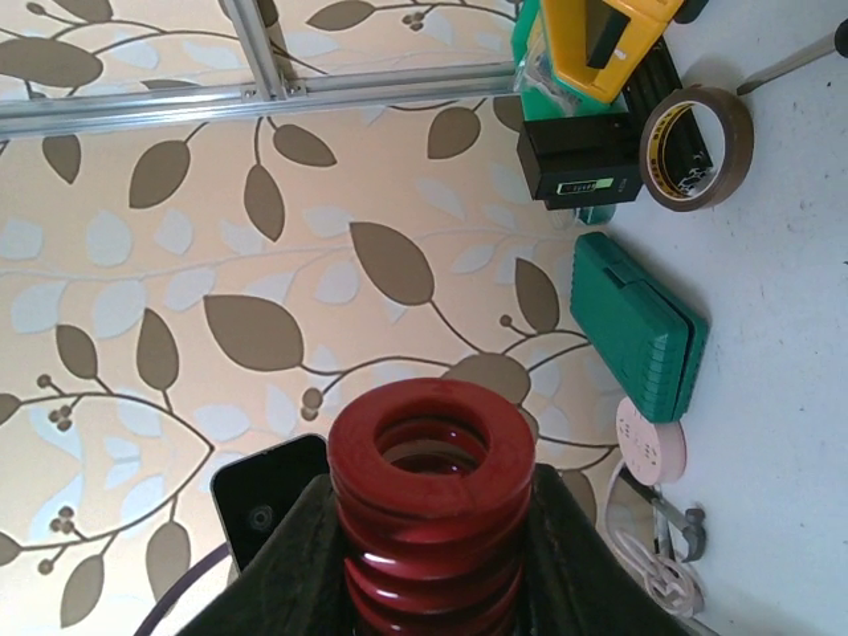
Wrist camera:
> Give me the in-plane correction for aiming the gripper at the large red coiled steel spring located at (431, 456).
Right: 0.1 cm, up: 1.0 cm
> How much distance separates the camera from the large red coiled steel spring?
Approx. 9.0 cm
